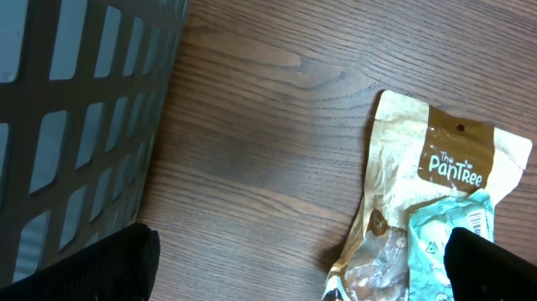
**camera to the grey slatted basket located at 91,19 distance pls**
109 millimetres

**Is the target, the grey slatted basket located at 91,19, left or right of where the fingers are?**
left

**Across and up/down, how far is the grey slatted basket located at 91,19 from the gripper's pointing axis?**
75 millimetres left; 62 millimetres up

